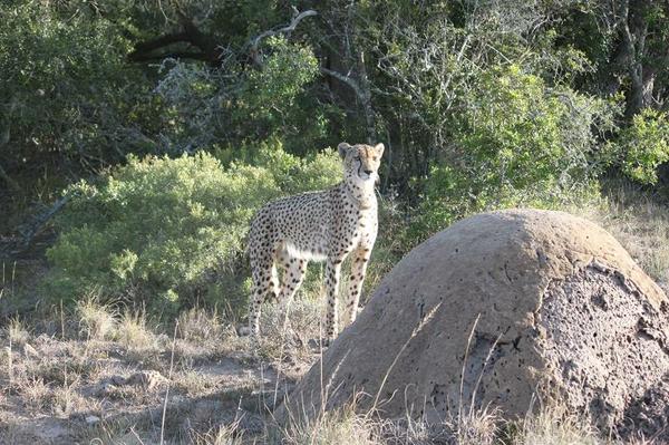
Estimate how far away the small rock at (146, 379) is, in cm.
1451.6
